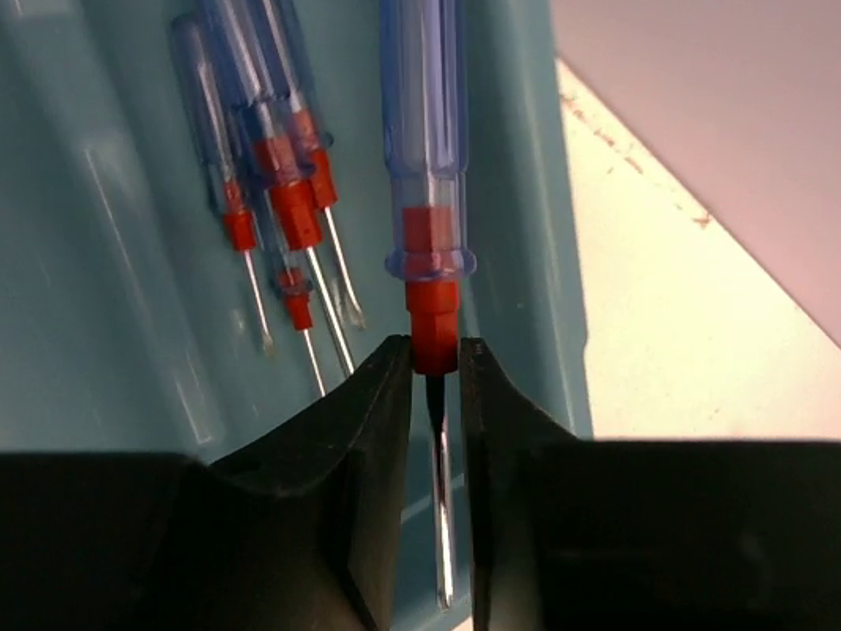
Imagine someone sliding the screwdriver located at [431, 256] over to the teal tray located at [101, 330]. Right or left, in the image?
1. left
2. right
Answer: 1.
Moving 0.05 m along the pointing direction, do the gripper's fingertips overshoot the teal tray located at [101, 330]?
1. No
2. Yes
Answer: 2.
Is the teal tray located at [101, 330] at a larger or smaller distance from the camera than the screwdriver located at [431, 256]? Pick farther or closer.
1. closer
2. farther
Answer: 2.
